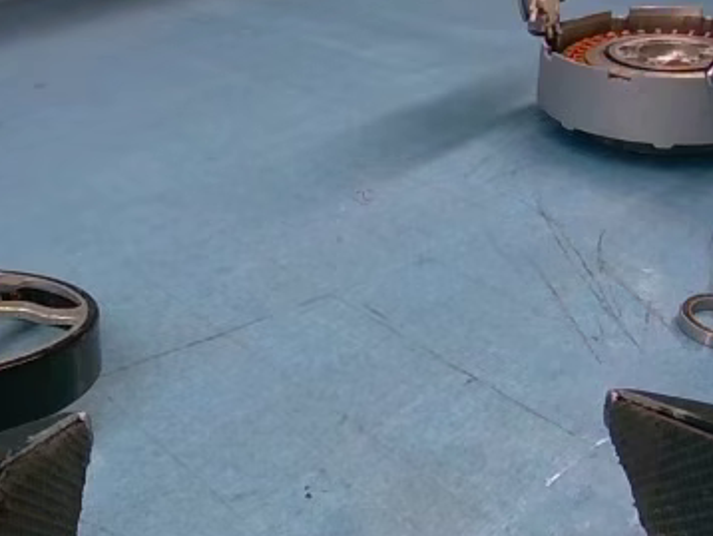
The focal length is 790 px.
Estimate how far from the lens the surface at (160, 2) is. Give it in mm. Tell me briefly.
It's 523 mm away.
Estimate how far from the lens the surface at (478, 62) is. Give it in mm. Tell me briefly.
It's 414 mm away.
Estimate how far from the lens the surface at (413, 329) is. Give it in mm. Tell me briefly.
It's 224 mm away.
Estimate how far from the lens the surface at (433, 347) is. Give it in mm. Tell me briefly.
It's 217 mm away.
